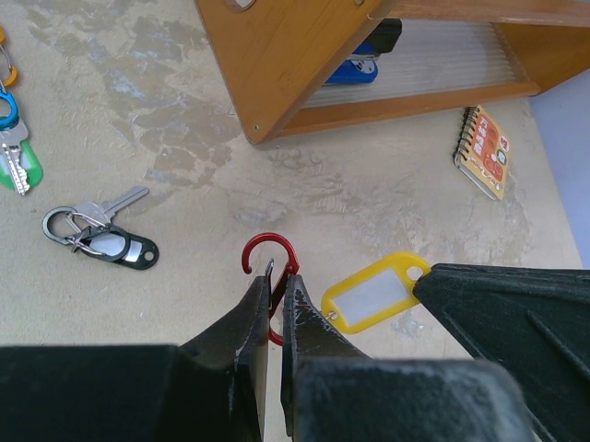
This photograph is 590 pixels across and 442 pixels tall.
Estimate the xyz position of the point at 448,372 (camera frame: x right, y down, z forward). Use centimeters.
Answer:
(1.4, 1.4, 3.3)

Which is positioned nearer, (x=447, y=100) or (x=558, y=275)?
(x=558, y=275)

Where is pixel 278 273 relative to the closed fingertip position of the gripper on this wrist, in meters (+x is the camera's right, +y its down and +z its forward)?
(-0.008, 0.014, 0.133)

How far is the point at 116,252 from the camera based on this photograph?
0.752 feet

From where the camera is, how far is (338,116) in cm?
32.1

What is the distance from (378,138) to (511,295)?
0.916 feet

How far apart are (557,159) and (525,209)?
148 mm

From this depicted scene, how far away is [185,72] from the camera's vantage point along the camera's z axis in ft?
0.945

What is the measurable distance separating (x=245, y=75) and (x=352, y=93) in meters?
0.134

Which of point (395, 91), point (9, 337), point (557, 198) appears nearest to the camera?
point (9, 337)

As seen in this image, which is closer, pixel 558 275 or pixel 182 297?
pixel 558 275

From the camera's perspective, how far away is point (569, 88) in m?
0.527

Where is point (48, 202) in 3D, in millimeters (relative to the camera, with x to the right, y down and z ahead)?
(-157, -14, 221)

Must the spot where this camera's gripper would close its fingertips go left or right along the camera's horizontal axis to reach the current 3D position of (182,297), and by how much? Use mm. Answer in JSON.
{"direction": "left", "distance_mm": 71}

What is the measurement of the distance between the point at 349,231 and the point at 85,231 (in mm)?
207

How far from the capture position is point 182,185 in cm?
26.4

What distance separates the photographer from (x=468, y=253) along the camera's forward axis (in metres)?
0.395

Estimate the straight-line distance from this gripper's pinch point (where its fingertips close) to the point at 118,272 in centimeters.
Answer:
13.6

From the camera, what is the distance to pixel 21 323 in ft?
0.655

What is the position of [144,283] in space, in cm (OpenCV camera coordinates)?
(-10.2, 3.9, 23.5)

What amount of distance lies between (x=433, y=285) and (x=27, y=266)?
8.76 inches

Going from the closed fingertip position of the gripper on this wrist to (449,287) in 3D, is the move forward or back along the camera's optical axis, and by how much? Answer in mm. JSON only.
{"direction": "back", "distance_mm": 22}

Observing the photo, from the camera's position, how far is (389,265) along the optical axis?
139mm

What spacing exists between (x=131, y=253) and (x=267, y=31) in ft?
0.560

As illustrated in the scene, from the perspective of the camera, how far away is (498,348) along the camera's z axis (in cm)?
12.0

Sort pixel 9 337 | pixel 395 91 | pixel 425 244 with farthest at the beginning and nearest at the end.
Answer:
pixel 395 91, pixel 425 244, pixel 9 337

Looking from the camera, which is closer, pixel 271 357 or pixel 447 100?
pixel 271 357
